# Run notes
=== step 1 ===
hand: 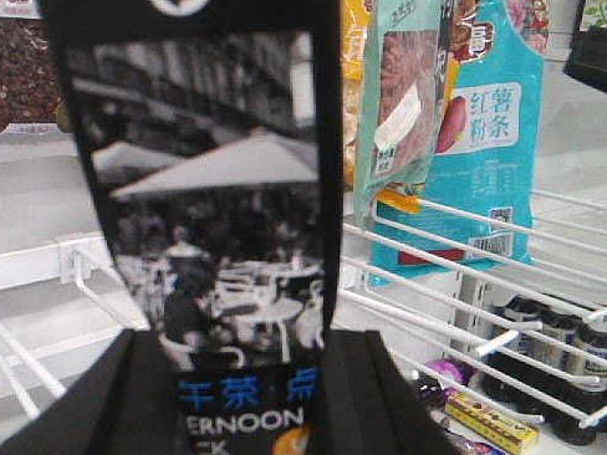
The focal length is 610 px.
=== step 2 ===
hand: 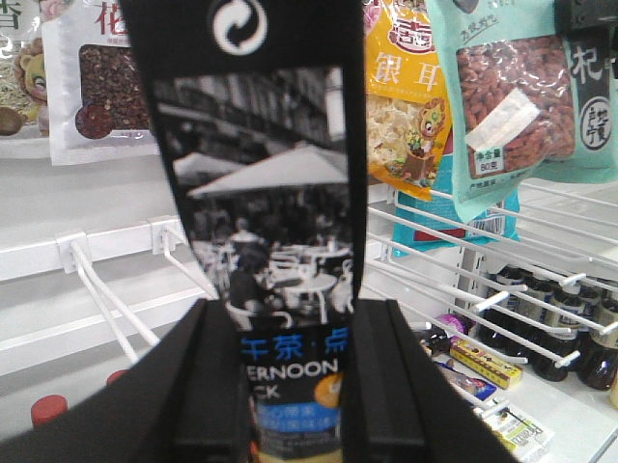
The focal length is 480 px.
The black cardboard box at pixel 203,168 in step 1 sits 3 inches from the camera.
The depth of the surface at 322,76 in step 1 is 3 inches.
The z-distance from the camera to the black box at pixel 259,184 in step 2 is 3 inches.
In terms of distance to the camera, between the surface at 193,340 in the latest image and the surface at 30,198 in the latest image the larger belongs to the surface at 30,198 in the latest image.
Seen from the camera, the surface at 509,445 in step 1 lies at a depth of 35 inches.
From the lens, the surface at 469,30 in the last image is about 10 inches away.
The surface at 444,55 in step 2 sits 10 inches from the camera.
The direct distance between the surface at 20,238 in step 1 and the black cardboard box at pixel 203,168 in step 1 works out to 18 inches.
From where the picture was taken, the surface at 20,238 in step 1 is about 19 inches away.
